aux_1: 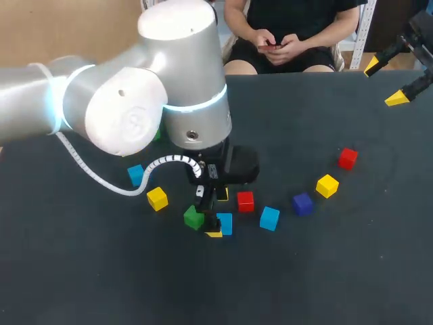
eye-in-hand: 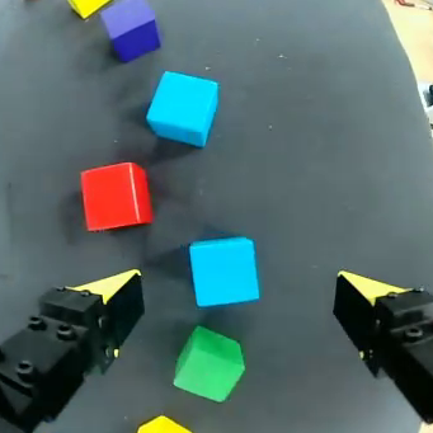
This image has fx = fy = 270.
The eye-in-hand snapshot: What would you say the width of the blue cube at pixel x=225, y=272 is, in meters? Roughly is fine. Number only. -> 0.03
